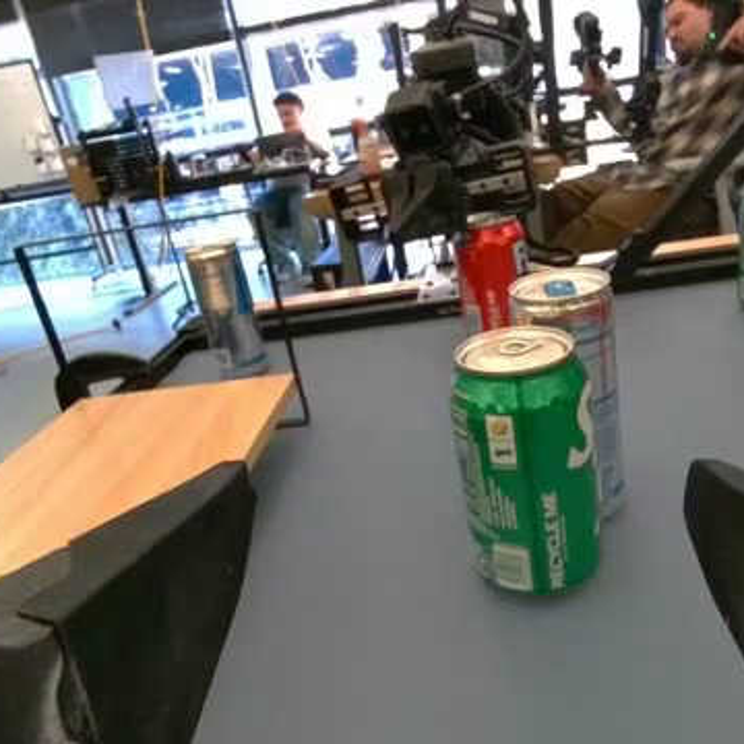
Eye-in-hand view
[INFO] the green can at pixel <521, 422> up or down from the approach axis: down
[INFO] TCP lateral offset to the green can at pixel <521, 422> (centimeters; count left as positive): -3.9
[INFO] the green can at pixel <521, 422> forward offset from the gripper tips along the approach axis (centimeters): 16.8
